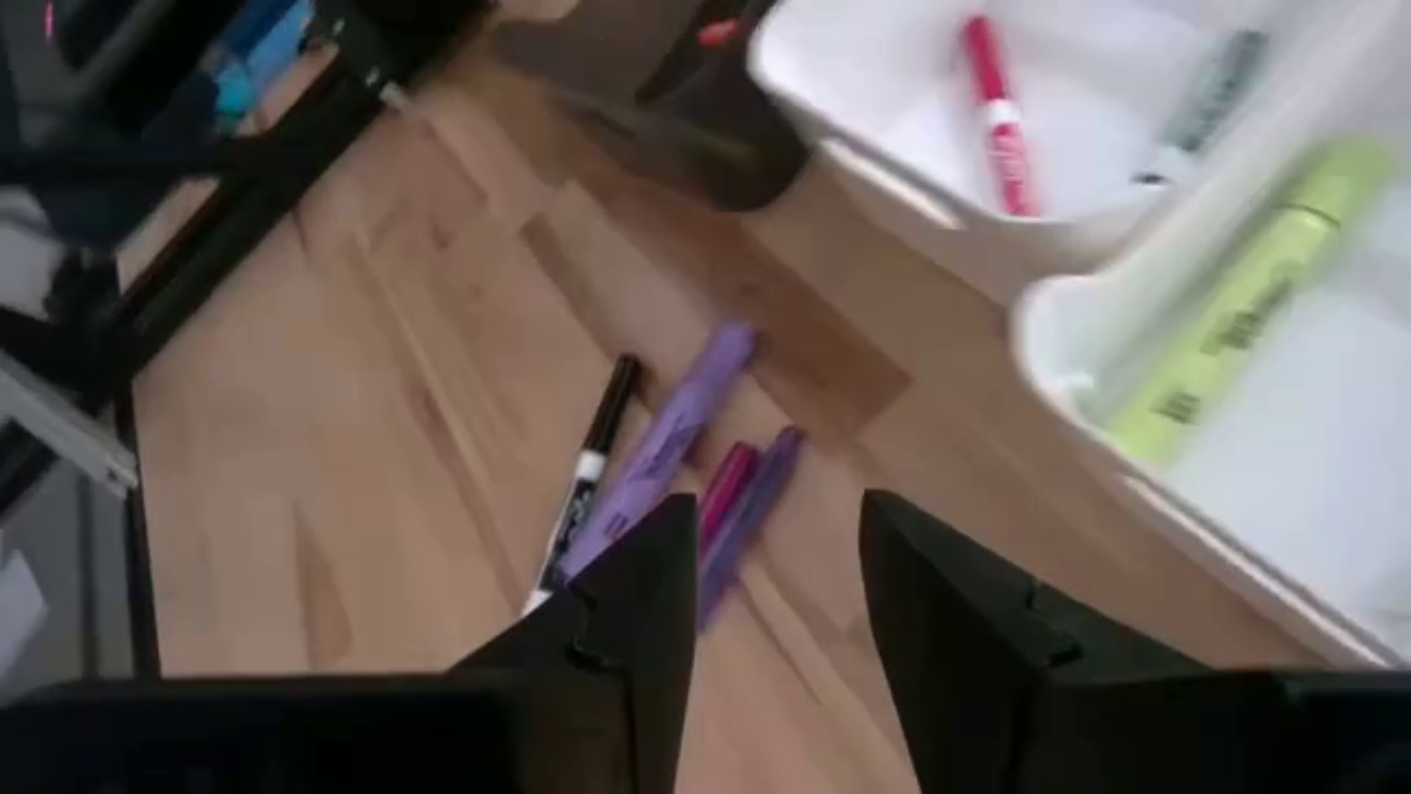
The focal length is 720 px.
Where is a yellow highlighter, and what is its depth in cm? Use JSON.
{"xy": [1271, 267], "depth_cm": 20.2}
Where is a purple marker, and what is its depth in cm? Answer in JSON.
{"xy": [633, 495], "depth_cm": 28.0}
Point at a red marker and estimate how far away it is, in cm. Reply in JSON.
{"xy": [982, 43], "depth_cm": 28.2}
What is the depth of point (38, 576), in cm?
50.9
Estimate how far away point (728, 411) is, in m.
0.291
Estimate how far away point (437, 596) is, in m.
0.327
